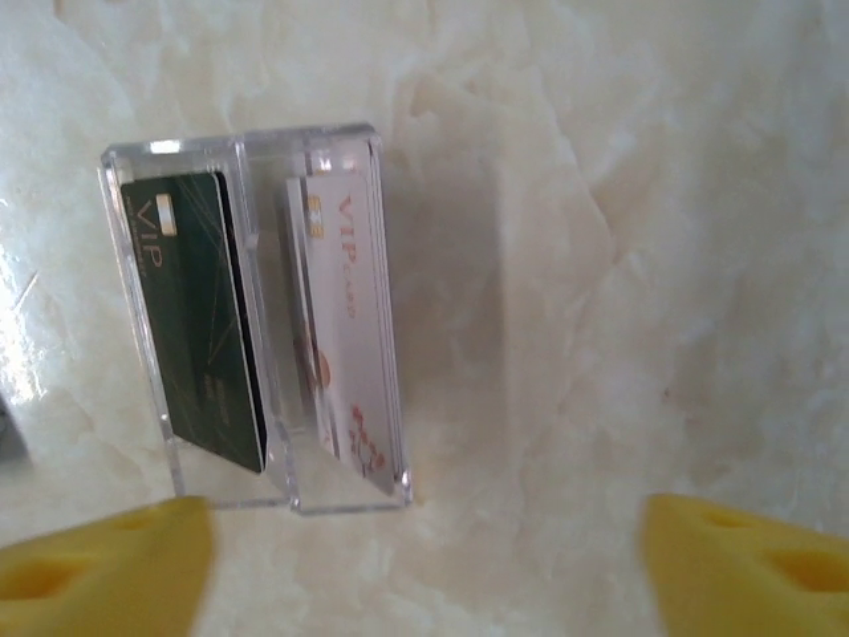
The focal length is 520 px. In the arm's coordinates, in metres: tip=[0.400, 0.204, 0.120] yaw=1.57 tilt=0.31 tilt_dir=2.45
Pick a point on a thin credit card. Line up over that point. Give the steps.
Thin credit card: pixel (178, 212)
Going straight down, the gripper lands at: (389, 418)
Error right in the image: about -0.055 m
Error up in the image: about 0.055 m
Image right, in the arm's axes = (cos(yaw), sin(yaw)) = (cos(1.57), sin(1.57)) = (0.001, 1.000)
Image up, in the arm's axes = (-sin(yaw), cos(yaw)) = (-1.000, 0.001)
Move = error right * image right + error up * image up = -0.055 * (0.001, 1.000) + 0.055 * (-1.000, 0.001) = (-0.055, -0.055) m
Goal = tip + move = (0.400, 0.204) + (-0.055, -0.055) = (0.345, 0.149) m
Length of the move = sqrt((-0.055)^2 + (-0.055)^2) = 0.078 m
Lined up already (within 0.02 m)? 0.078 >= 0.02, so no
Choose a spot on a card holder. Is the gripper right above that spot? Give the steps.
Card holder: pixel (248, 235)
Going straight down, the gripper lands at: (389, 418)
Error right in the image: about -0.034 m
Error up in the image: about 0.049 m
Image right, in the arm's axes = (cos(yaw), sin(yaw)) = (cos(1.57), sin(1.57)) = (0.001, 1.000)
Image up, in the arm's axes = (-sin(yaw), cos(yaw)) = (-1.000, 0.001)
Move = error right * image right + error up * image up = -0.034 * (0.001, 1.000) + 0.049 * (-1.000, 0.001) = (-0.049, -0.034) m
Goal = tip + move = (0.400, 0.204) + (-0.049, -0.034) = (0.351, 0.170) m
Length of the move = sqrt((-0.049)^2 + (-0.034)^2) = 0.060 m
Lined up (within 0.02 m)? 0.060 >= 0.02, so no
